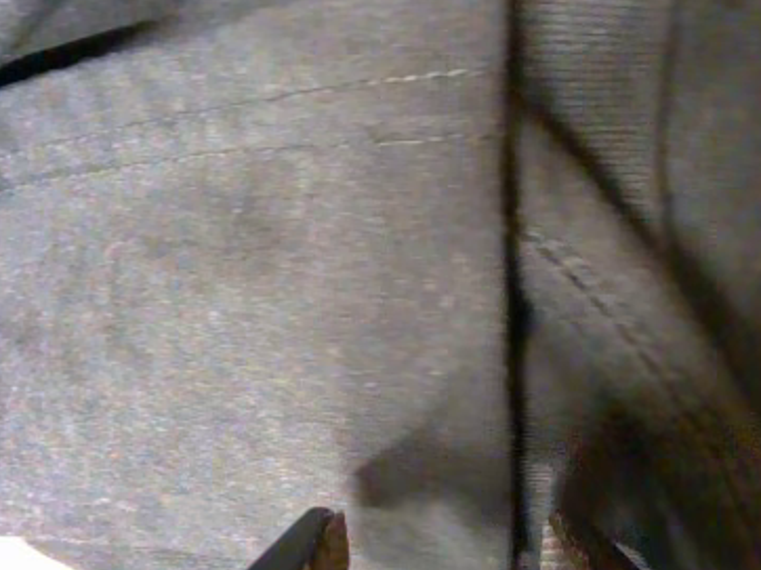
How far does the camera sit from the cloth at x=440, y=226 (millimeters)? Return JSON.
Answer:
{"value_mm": 93}
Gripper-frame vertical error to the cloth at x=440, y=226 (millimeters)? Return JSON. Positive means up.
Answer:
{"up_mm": 41}
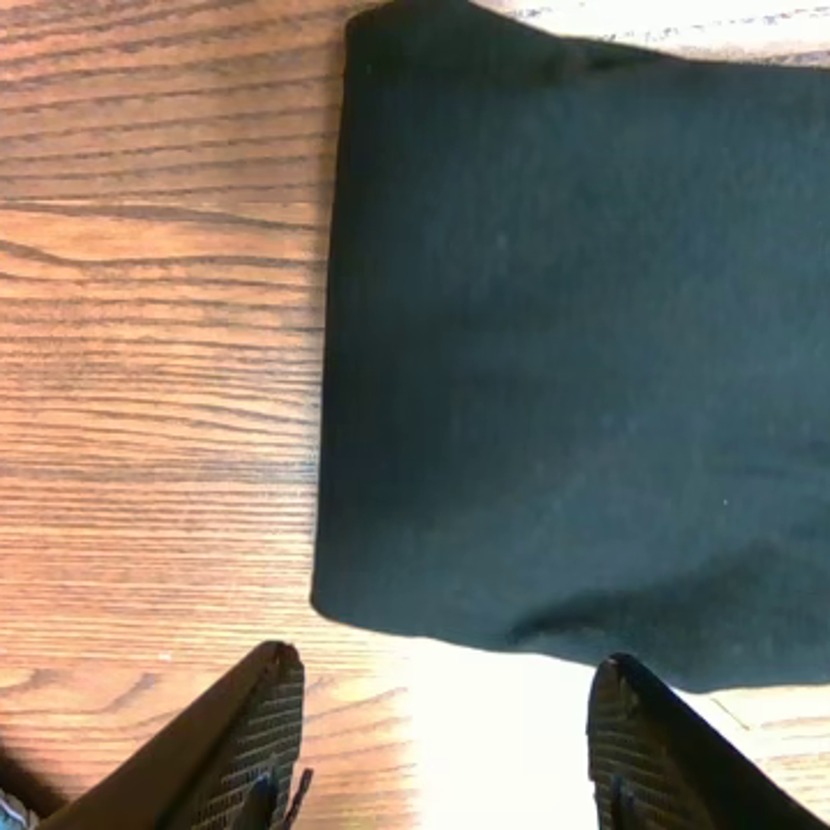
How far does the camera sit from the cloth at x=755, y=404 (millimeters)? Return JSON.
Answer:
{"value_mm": 195}
